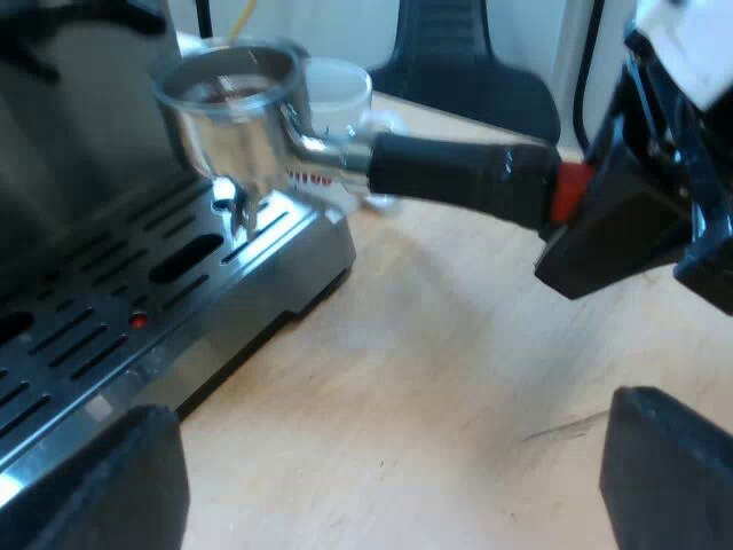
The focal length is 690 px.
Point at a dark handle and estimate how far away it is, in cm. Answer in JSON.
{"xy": [505, 182], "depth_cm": 26.2}
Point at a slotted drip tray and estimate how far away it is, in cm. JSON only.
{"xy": [97, 297], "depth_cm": 38.8}
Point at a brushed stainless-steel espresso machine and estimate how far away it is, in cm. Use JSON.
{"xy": [135, 300], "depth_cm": 38.6}
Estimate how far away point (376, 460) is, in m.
0.379
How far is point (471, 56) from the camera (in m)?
1.172
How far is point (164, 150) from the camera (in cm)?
47.8
